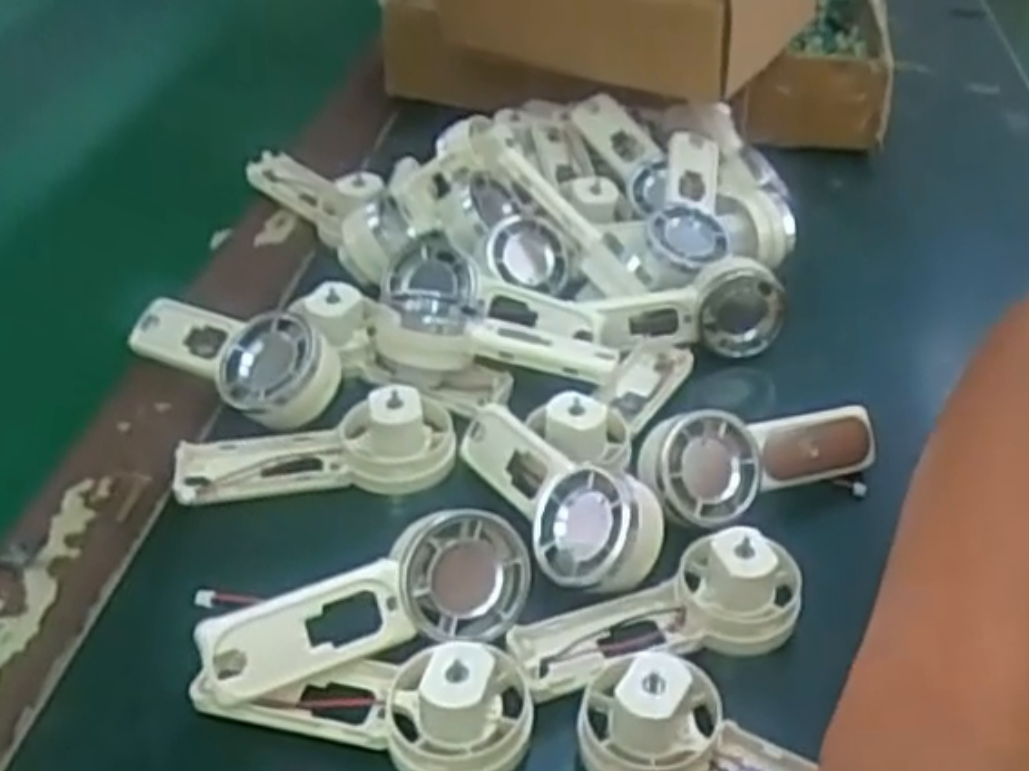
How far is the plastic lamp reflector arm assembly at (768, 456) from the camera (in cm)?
39.6
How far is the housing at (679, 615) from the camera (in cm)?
34.1
